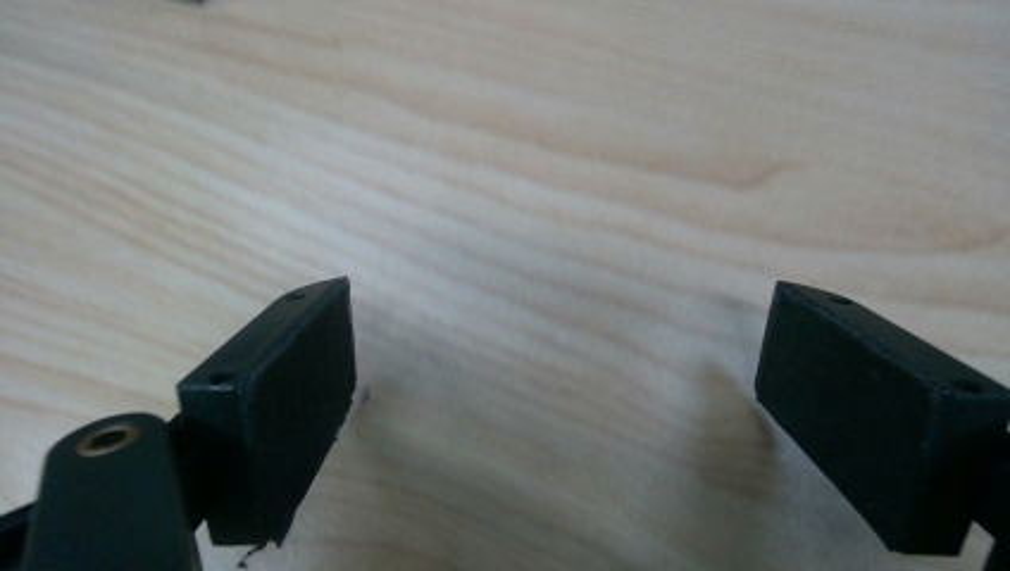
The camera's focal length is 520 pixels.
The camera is 0.10 m above the tabletop.
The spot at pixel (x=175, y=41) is 0.00 m above the tabletop.
